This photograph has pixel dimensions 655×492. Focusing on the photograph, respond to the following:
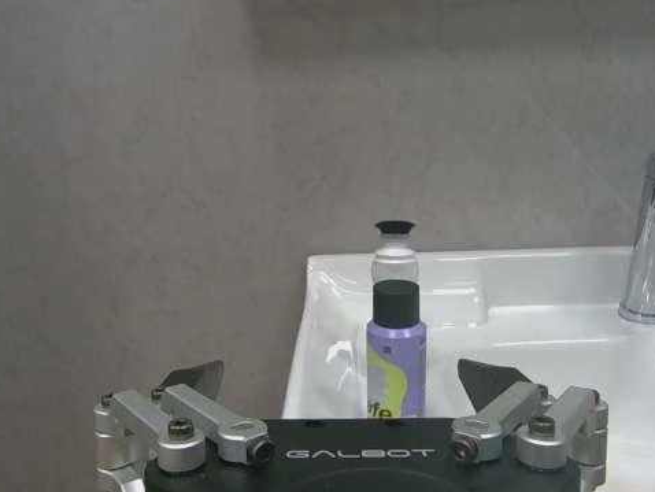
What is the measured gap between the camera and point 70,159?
0.674 meters

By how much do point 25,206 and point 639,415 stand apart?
0.777m

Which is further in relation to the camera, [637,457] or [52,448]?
[52,448]

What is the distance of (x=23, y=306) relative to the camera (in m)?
0.724

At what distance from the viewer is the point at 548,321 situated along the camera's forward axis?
0.638m

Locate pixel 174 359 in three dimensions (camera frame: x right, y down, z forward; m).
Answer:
(-0.211, 0.157, 0.735)

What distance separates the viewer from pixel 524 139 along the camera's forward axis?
2.149 ft

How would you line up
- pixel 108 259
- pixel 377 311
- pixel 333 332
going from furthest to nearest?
1. pixel 108 259
2. pixel 333 332
3. pixel 377 311

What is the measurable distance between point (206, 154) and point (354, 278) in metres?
0.241

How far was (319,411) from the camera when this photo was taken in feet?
1.333

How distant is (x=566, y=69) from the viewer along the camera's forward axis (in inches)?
24.99

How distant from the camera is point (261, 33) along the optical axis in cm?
63.2

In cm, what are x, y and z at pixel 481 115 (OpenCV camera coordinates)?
(18.4, -15.6, 64.9)

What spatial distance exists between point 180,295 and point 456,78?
44.4 centimetres

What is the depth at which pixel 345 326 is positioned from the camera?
613 millimetres

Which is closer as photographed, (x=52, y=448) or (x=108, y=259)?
(x=108, y=259)

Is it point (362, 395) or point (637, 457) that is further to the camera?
point (637, 457)

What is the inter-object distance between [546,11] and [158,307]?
0.602 m

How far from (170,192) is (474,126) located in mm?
385

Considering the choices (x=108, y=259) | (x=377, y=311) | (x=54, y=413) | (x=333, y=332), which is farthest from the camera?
(x=54, y=413)

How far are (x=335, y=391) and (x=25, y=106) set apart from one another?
0.527 meters

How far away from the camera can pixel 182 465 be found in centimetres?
12.6

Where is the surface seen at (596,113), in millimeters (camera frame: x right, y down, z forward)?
(321, -158, 646)
